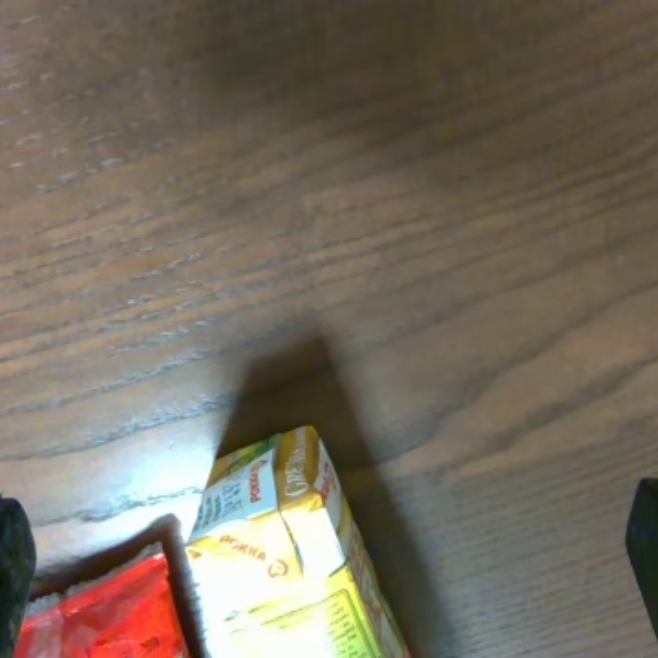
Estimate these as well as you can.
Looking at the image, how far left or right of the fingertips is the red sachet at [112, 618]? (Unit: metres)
left 0.066 m
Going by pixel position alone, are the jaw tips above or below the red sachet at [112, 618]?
above
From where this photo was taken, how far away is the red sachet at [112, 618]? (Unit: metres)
0.189 m
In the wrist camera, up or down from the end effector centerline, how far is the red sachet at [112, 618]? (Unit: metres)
down 0.093 m
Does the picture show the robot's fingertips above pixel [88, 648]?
yes
